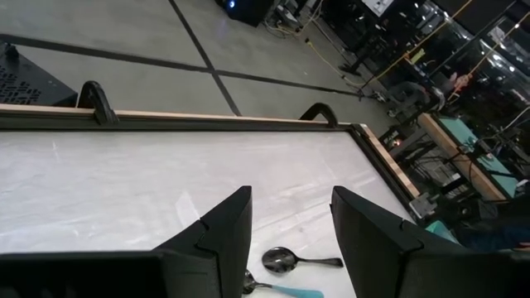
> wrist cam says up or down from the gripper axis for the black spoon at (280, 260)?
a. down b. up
a
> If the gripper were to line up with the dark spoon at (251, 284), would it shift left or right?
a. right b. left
b
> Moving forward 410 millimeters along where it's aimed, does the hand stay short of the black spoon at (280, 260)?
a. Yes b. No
b
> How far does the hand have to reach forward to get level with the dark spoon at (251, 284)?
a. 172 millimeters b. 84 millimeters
a
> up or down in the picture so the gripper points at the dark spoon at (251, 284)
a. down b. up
a
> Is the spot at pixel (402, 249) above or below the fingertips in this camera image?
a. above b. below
b
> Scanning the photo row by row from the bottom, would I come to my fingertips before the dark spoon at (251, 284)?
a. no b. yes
a
